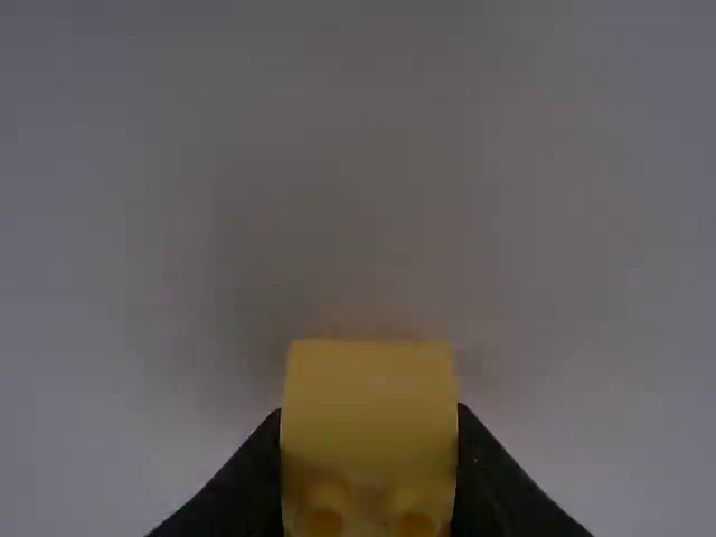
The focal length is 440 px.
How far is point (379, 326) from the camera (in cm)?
9.3
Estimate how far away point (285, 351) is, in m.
0.10
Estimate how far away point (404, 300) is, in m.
0.09
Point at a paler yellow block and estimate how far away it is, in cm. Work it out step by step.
Location: (369, 416)
Edges: (281, 438), (457, 438)
Size in the image = 457 − 281 = 176 px
True size ≈ 3.1 cm
Distance = focal length × true size ÷ size in the image = 440 × 3.1 ÷ 176 = 7.8 cm
